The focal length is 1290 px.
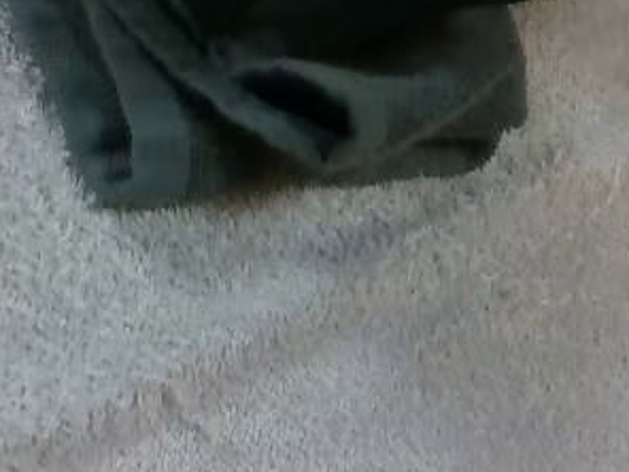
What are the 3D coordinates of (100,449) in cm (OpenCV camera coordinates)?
(-5.1, 5.1, 31.4)

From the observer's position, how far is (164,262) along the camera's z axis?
33.7 cm

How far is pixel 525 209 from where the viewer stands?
0.412 metres

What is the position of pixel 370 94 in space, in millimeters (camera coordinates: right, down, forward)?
(15, -37, 341)

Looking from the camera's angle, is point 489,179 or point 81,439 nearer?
point 81,439

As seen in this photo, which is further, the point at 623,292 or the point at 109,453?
the point at 623,292

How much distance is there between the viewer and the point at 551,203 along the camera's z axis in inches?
16.50

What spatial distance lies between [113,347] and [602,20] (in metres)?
0.232

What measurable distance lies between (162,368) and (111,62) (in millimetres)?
82

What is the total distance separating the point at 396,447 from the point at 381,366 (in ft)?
0.074

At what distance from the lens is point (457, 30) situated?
14.34 inches

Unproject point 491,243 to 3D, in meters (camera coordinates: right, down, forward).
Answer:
(0.055, 0.002, 0.400)

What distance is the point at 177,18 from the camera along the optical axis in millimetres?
349

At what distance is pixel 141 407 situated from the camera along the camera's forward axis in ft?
1.056

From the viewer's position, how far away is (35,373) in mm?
311

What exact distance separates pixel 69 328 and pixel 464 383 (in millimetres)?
121

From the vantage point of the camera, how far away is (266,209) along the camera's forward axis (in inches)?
14.14

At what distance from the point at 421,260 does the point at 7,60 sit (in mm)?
132

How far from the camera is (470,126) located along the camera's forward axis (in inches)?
15.38

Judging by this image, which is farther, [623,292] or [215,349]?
[623,292]

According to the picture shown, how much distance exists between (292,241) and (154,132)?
5.0 centimetres
